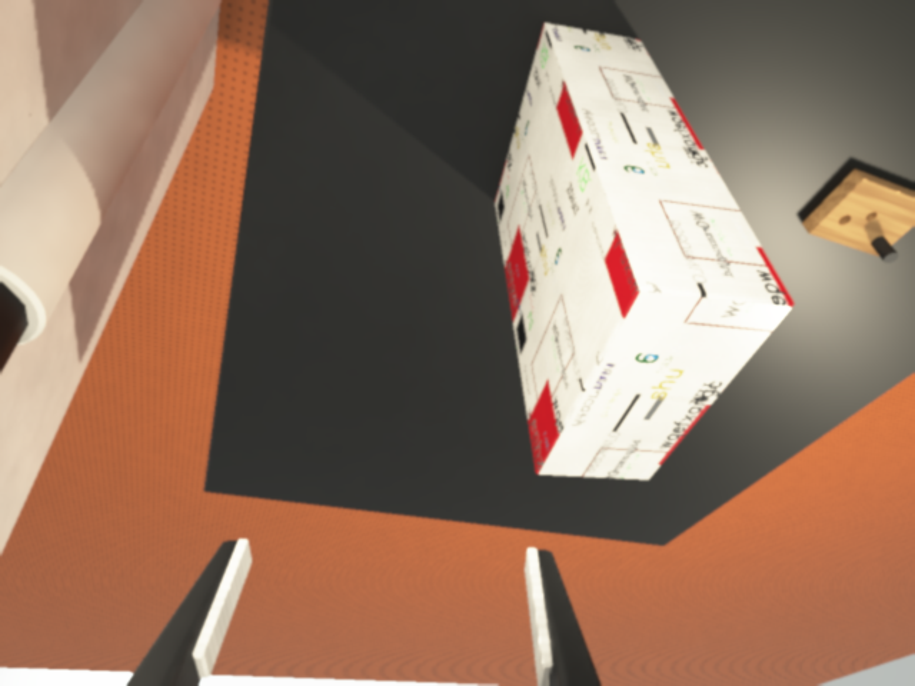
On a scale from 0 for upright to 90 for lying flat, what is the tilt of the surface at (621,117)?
0°
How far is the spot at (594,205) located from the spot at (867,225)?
271 mm
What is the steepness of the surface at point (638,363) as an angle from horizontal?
0°
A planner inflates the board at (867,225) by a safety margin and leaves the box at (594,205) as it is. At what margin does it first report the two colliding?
149 mm
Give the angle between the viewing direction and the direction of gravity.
49°
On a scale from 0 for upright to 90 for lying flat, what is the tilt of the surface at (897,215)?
90°
